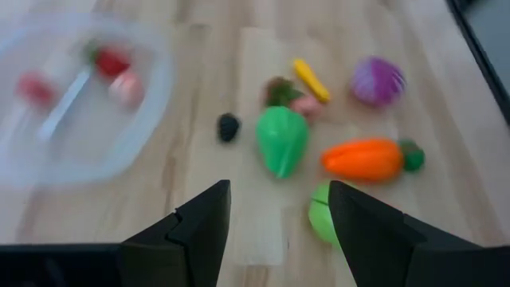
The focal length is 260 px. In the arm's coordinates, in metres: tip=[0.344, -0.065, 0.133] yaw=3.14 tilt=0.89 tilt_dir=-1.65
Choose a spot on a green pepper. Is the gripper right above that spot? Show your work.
Green pepper: at (282, 139)
Going straight down, the gripper lands at: (255, 244)
Error right in the picture ≈ 0.019 m
Error up in the picture ≈ 0.078 m
Picture right, in the arm's axes = (cos(yaw), sin(yaw)) = (cos(3.14), sin(3.14)) = (-1.000, 0.002)
Picture up, in the arm's axes = (-sin(yaw), cos(yaw)) = (-0.002, -1.000)
Move = error right × picture right + error up × picture up = 0.019 × (-1.000, 0.002) + 0.078 × (-0.002, -1.000) = (-0.019, -0.078) m
Target = tip + move = (0.344, -0.065) + (-0.019, -0.078) = (0.325, -0.143) m
Length of the move = √((-0.019)² + (-0.078)²) = 0.080 m
Lined up (within 0.02 m)? 0.080 ≥ 0.02, so no
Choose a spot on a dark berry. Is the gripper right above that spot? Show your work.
Dark berry: at (229, 127)
Going straight down, the gripper lands at: (255, 244)
Error right in the picture ≈ -0.027 m
Error up in the picture ≈ 0.102 m
Picture right, in the arm's axes = (cos(yaw), sin(yaw)) = (cos(3.14), sin(3.14)) = (-1.000, 0.002)
Picture up, in the arm's axes = (-sin(yaw), cos(yaw)) = (-0.002, -1.000)
Move = error right × picture right + error up × picture up = -0.027 × (-1.000, 0.002) + 0.102 × (-0.002, -1.000) = (0.027, -0.102) m
Target = tip + move = (0.344, -0.065) + (0.027, -0.102) = (0.371, -0.167) m
Length of the move = √(0.027² + (-0.102)²) = 0.106 m
Lined up (within 0.02 m)? 0.106 ≥ 0.02, so no
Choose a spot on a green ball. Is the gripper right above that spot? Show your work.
Green ball: at (323, 223)
Going straight down, the gripper lands at: (255, 244)
Error right in the picture ≈ 0.051 m
Error up in the picture ≈ 0.011 m
Picture right, in the arm's axes = (cos(yaw), sin(yaw)) = (cos(3.14), sin(3.14)) = (-1.000, 0.002)
Picture up, in the arm's axes = (-sin(yaw), cos(yaw)) = (-0.002, -1.000)
Move = error right × picture right + error up × picture up = 0.051 × (-1.000, 0.002) + 0.011 × (-0.002, -1.000) = (-0.051, -0.011) m
Target = tip + move = (0.344, -0.065) + (-0.051, -0.011) = (0.293, -0.076) m
Length of the move = √((-0.051)² + (-0.011)²) = 0.052 m
Lined up (within 0.02 m)? 0.052 ≥ 0.02, so no
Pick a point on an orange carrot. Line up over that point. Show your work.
Orange carrot: at (370, 159)
Going straight down, the gripper lands at: (255, 244)
Error right in the picture ≈ 0.098 m
Error up in the picture ≈ 0.065 m
Picture right, in the arm's axes = (cos(yaw), sin(yaw)) = (cos(3.14), sin(3.14)) = (-1.000, 0.002)
Picture up, in the arm's axes = (-sin(yaw), cos(yaw)) = (-0.002, -1.000)
Move = error right × picture right + error up × picture up = 0.098 × (-1.000, 0.002) + 0.065 × (-0.002, -1.000) = (-0.098, -0.065) m
Target = tip + move = (0.344, -0.065) + (-0.098, -0.065) = (0.246, -0.130) m
Length of the move = √((-0.098)² + (-0.065)²) = 0.118 m
Lined up to begin with (within 0.02 m)? 0.118 ≥ 0.02, so no
